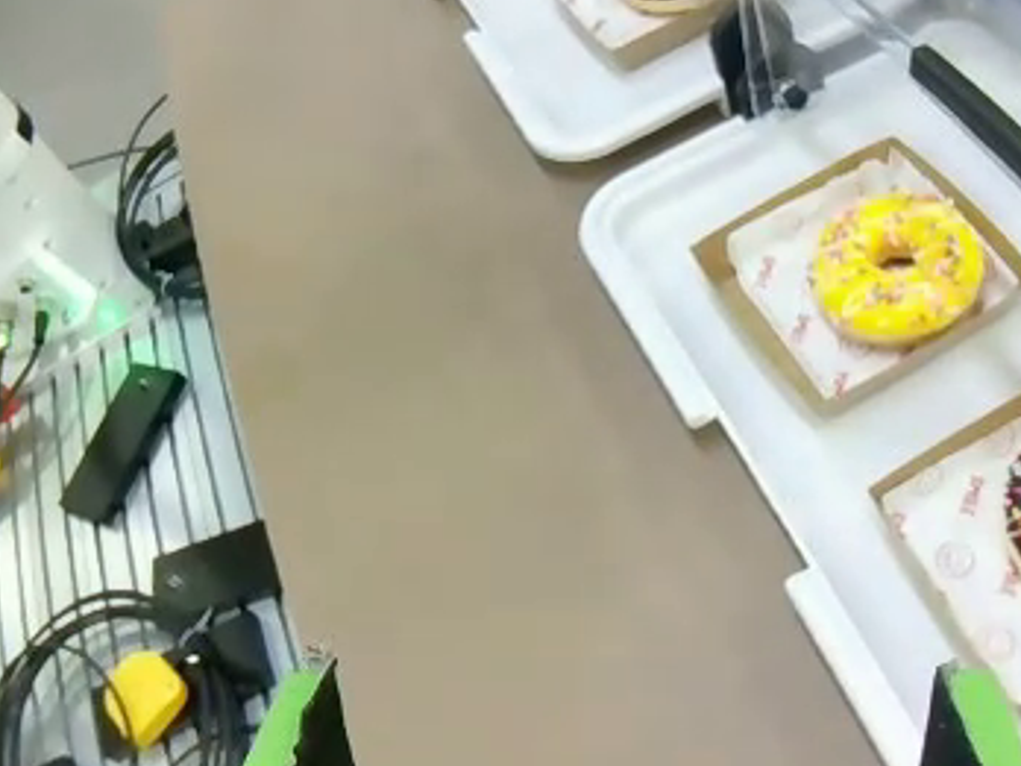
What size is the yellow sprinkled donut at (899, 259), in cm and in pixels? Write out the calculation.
Real span ≈ 9.2 cm
Edge pixels: (817, 296), (979, 242)
Span in the image = √((979 - 817)² + (296 - 242)²) = 171 px
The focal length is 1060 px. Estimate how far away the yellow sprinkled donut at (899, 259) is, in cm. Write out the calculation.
Depth = focal length · real span / span in the image = 1060 · 9.2 / 171 = 57.0 cm
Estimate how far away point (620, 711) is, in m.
0.495
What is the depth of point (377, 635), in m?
0.550
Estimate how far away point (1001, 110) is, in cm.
36.5
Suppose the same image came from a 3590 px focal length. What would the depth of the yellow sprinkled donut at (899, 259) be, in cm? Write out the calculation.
Depth = focal length · real span / span in the image = 3590 · 9.2 / 171 = 193.1 cm
